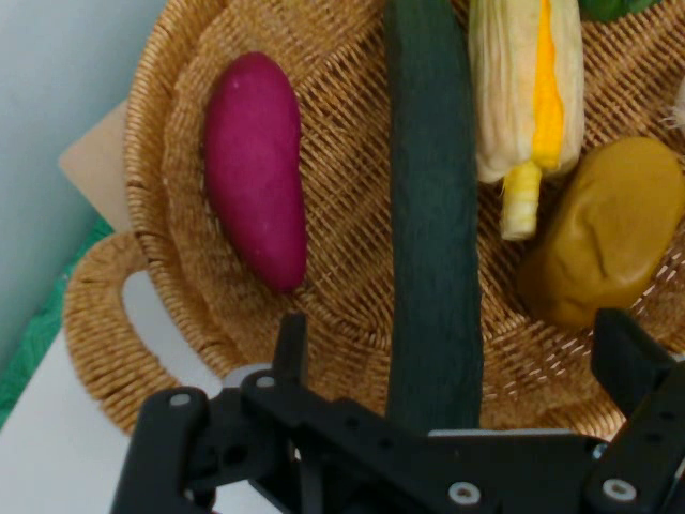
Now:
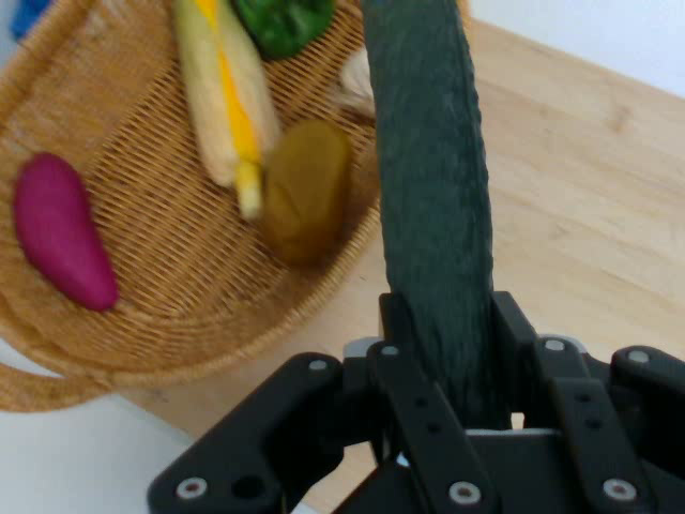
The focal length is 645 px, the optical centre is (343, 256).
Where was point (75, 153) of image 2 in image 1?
[289, 64]
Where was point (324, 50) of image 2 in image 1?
[648, 28]
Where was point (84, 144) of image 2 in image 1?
[303, 54]
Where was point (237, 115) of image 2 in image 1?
[547, 96]
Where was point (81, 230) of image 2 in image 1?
[288, 183]
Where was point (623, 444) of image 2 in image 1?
on the gripper
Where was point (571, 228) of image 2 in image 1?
out of view
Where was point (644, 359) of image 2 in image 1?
out of view
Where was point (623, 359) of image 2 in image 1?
out of view
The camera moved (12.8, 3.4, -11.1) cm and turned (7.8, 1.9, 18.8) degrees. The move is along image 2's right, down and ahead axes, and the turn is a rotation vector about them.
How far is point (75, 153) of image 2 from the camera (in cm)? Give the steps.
Same point in image 1: (289, 64)
Lens distortion: small
Without the rotation = (289, 64) rotated by (-7.8, -1.9, -18.8) degrees = (226, 184)
Parallax in x = 226 - 75 = 151 px
Pixels from centre = 226 - 343 = -117 px
Depth = (focal length × move right - pixels from centre × move ahead) / parallax = (645 × 12.8 - (-117) × (-11.1)) / 151 = (8256 - 1298.7) / 151 = 6957.3 / 151 = 46.1 cm
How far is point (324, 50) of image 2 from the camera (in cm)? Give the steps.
Same point in image 1: (648, 28)
Lens distortion: small
Without the rotation = (648, 28) rotated by (-7.8, -1.9, -18.8) degrees = (539, 47)
Parallax in x = 539 - 324 = 215 px
Pixels from centre = 539 - 343 = 196 px
Depth = (focal length × move right - pixels from centre × move ahead) / parallax = (645 × 12.8 - 196 × (-11.1)) / 215 = (8256 - (-2175.6)) / 215 = 10431.6 / 215 = 48.5 cm
